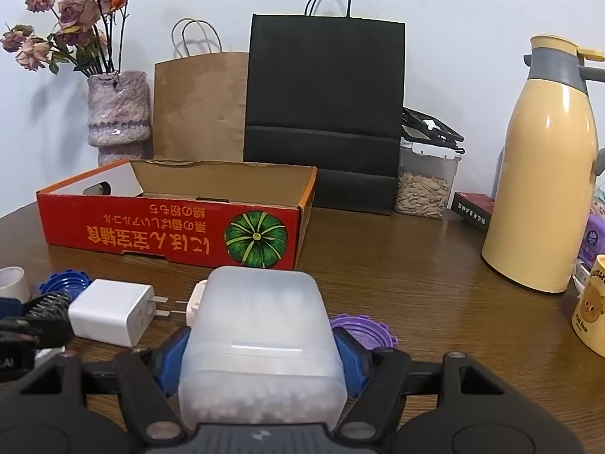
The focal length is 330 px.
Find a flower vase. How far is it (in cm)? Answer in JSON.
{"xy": [119, 111], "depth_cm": 53.9}
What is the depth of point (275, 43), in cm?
45.2
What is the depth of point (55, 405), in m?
0.056
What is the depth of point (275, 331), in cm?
12.0
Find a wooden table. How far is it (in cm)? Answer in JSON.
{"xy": [417, 271], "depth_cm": 33.8}
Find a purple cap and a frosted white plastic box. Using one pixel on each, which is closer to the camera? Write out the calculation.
Purple cap: at (368, 329), depth ≈ 21.2 cm
Frosted white plastic box: at (261, 342), depth ≈ 11.3 cm
Depths: 11.3 < 21.2
Closer to the camera: frosted white plastic box
